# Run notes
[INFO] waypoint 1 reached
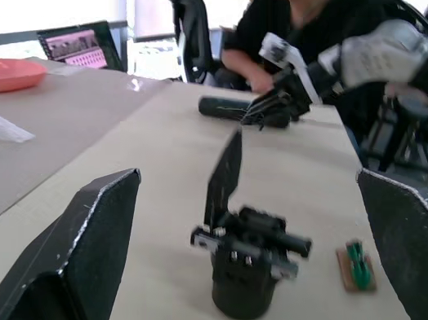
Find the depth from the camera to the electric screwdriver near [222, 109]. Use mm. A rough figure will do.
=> 600 millimetres
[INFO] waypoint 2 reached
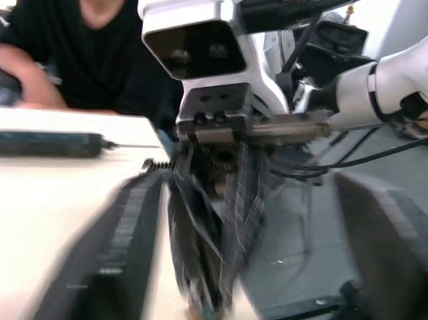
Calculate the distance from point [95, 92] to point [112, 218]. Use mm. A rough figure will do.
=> 934 millimetres
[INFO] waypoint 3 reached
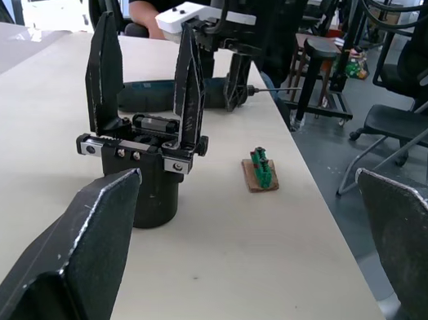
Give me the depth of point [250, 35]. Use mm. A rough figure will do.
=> 331 millimetres
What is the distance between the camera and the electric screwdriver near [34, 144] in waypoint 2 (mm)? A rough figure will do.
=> 483 millimetres
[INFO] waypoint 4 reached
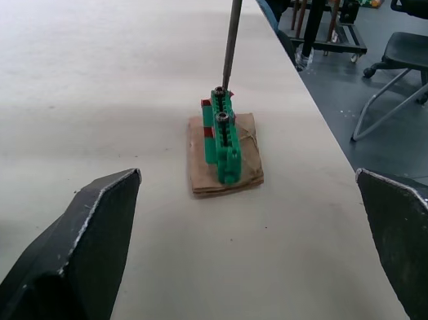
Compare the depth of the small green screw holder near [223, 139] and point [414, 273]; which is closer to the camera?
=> point [414, 273]
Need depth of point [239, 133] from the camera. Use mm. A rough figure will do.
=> 145 millimetres
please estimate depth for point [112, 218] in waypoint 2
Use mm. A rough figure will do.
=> 70 millimetres
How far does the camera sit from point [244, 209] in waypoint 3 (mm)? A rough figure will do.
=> 263 millimetres
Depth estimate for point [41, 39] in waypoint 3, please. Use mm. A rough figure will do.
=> 645 millimetres
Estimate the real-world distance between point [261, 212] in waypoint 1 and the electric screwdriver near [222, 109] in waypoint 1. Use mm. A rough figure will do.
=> 375 millimetres
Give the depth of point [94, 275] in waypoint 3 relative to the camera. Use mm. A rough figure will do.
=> 69 millimetres
